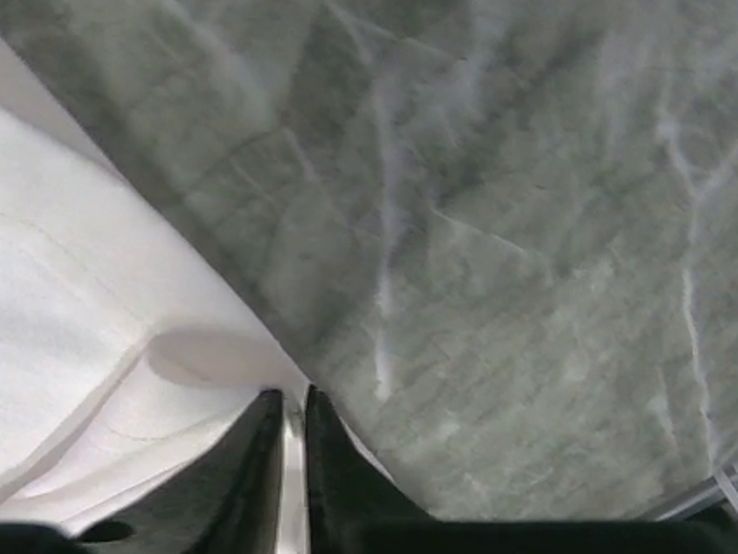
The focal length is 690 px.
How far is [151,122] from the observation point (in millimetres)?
111

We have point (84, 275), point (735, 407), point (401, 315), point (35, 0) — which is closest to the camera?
point (35, 0)

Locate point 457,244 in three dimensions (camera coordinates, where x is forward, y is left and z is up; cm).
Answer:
(14.5, -1.8, 0.7)

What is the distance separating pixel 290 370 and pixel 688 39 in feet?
0.336

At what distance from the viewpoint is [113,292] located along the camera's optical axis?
0.423 feet

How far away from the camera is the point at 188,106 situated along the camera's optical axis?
11.1 centimetres

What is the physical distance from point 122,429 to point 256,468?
5.4cm

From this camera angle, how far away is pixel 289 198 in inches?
5.00

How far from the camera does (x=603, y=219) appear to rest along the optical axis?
152 millimetres

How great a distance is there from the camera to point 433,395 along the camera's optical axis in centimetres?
17.6

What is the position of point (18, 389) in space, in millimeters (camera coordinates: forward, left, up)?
(137, 74, -24)

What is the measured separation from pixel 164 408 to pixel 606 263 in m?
0.107

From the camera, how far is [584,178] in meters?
0.143

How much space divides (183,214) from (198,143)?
15mm

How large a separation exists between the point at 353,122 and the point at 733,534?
238 millimetres

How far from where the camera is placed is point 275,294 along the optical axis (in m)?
0.141

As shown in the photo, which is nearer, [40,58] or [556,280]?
[40,58]

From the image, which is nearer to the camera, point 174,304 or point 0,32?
point 0,32

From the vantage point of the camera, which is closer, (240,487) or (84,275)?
(240,487)

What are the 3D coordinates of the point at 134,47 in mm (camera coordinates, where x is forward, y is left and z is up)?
(103, 36, 35)

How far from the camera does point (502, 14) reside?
11.6cm

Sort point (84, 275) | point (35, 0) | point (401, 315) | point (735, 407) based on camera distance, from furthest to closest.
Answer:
1. point (735, 407)
2. point (401, 315)
3. point (84, 275)
4. point (35, 0)

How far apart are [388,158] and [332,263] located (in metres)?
0.025
